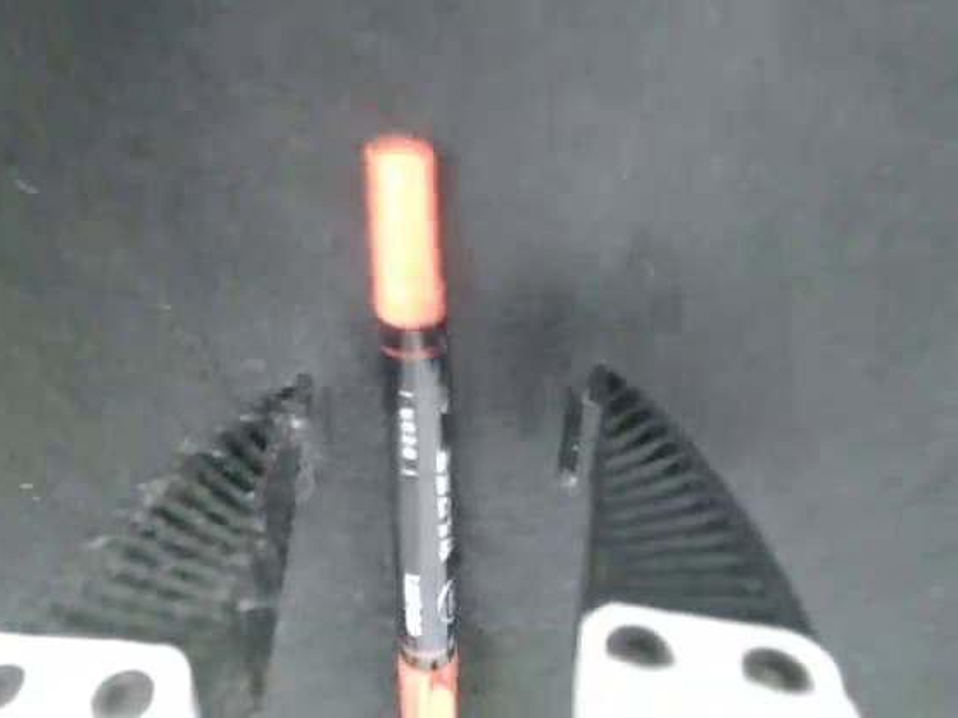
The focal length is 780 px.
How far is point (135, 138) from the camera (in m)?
0.121
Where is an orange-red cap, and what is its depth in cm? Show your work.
Pixel: (411, 263)
Edges: (398, 136), (410, 329)
Span in the image = sqrt((410 - 398)^2 + (329 - 136)^2) = 193 px
Real span: about 3.0 cm
Distance = focal length * real span / span in the image = 780 * 3.0 / 193 = 12.1 cm
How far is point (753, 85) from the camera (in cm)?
11.3
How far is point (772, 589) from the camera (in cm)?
8.4
